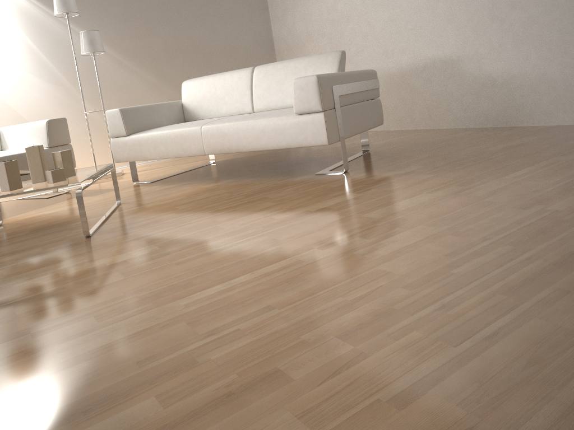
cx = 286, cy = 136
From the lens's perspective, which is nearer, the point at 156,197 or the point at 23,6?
the point at 156,197

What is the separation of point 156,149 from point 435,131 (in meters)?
2.26

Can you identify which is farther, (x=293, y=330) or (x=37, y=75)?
(x=37, y=75)

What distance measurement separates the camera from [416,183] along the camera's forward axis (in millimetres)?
2271

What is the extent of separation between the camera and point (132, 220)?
2407mm

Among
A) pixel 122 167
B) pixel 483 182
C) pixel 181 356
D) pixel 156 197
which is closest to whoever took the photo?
pixel 181 356

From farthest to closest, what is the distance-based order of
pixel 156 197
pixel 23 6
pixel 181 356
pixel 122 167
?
1. pixel 122 167
2. pixel 23 6
3. pixel 156 197
4. pixel 181 356

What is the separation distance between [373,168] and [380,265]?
1.50 m

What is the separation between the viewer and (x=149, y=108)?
3.71 meters

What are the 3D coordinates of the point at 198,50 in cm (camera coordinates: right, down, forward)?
(-100, -98, 553)

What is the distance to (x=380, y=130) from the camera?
482 centimetres

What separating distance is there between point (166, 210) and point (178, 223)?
13.4 inches

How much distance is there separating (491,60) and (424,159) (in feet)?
4.38

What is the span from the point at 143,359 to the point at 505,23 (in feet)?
11.2

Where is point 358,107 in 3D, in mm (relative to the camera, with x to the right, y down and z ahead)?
(446, -180, 3061)

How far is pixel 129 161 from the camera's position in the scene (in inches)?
138

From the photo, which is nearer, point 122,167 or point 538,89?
point 538,89

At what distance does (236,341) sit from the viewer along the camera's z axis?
1039mm

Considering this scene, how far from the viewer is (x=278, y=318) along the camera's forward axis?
1114mm

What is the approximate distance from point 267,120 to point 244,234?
110 cm

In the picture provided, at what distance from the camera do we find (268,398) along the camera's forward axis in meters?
0.83

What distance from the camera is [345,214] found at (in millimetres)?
1915

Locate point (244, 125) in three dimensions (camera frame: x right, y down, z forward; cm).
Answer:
(-25, -7, 294)
